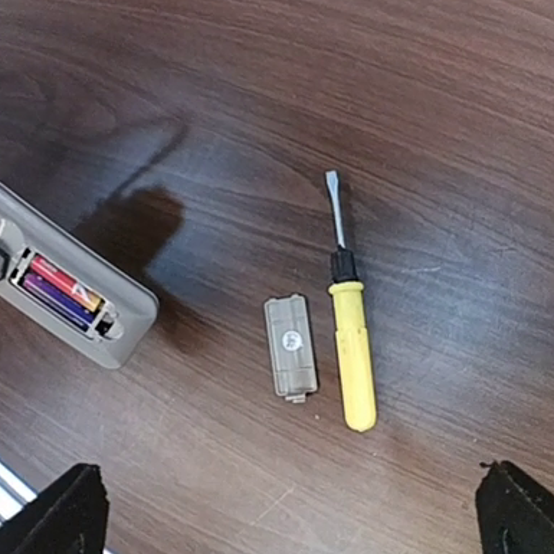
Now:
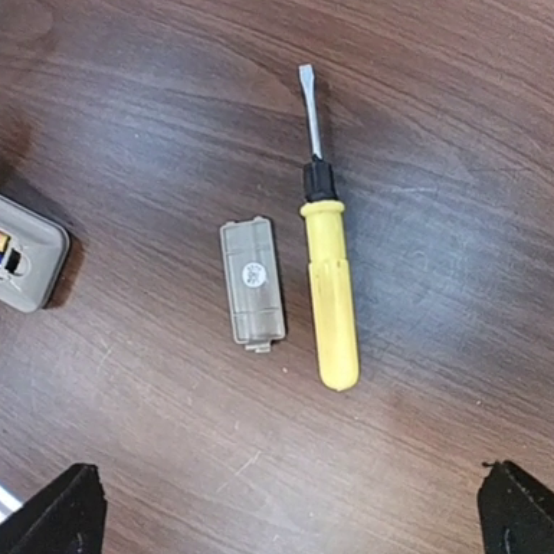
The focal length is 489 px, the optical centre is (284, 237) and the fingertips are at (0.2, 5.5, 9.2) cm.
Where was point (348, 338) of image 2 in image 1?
[367, 390]
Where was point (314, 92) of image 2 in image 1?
[338, 194]
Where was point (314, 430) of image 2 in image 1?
[341, 465]
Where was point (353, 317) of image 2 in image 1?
[371, 373]
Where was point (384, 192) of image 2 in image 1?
[395, 272]
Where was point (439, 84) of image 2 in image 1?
[439, 182]
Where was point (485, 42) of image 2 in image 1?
[477, 144]
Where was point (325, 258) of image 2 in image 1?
[349, 327]
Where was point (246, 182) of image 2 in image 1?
[285, 266]
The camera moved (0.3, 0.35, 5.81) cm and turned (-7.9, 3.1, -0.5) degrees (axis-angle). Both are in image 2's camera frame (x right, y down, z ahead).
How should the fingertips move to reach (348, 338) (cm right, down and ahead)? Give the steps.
Same point in image 1: (367, 390)
Lens distortion: too large to triangulate
Depth by eye ≈ 20.2 cm
Right of the camera = (x - centre x) × depth / focal length = (348 - 284) × 20.2 / 489 = 2.6 cm
Down from the camera = (y - centre y) × depth / focal length = (338 - 237) × 20.2 / 489 = 4.2 cm
Offset = (right, down, depth) - fingertips = (2.6, 4.2, 20.2) - (0.2, 5.5, 9.2) = (2.4, -1.3, 11.0) cm
Would the fingertips close on that exact spot? no
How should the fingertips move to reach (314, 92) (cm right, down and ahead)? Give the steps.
Same point in image 1: (338, 194)
Lens distortion: too large to triangulate
Depth by eye ≈ 22.2 cm
Right of the camera = (x - centre x) × depth / focal length = (314 - 284) × 22.2 / 489 = 1.4 cm
Down from the camera = (y - centre y) × depth / focal length = (92 - 237) × 22.2 / 489 = -6.6 cm
Offset = (right, down, depth) - fingertips = (1.4, -6.6, 22.2) - (0.2, 5.5, 9.2) = (1.2, -12.1, 13.0) cm
Would the fingertips close on that exact spot? no
